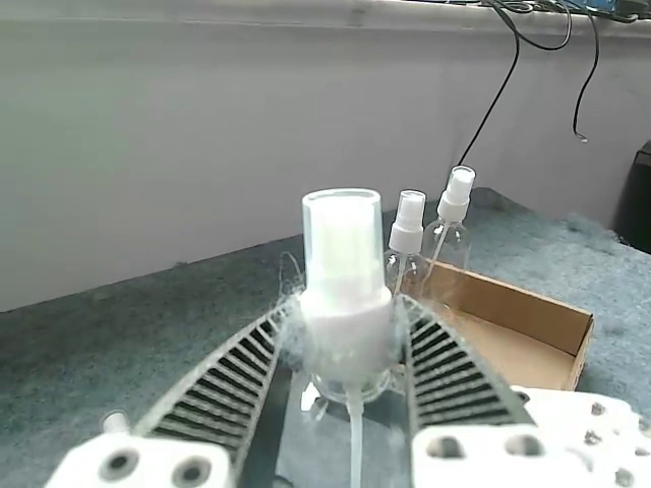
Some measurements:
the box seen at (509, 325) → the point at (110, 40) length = 0.422 meters
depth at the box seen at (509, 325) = 0.419 meters
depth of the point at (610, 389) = 0.361 meters
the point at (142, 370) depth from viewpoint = 0.359 meters
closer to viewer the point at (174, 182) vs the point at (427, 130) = the point at (174, 182)
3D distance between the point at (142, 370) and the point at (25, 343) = 0.109 meters
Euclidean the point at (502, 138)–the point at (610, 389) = 0.471 meters
